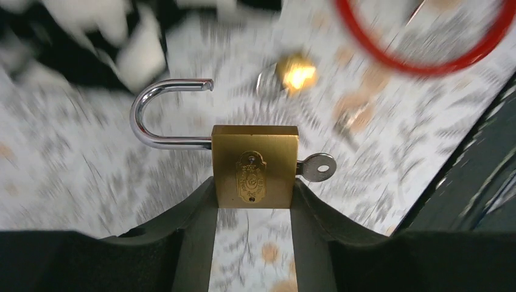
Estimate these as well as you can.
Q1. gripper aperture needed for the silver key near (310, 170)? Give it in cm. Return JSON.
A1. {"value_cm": 1.9}

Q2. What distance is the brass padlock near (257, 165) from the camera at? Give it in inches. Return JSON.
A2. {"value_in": 4.8}

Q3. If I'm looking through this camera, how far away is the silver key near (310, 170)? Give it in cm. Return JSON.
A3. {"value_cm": 12.6}

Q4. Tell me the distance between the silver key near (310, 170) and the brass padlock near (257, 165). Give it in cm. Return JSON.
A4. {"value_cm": 2.6}

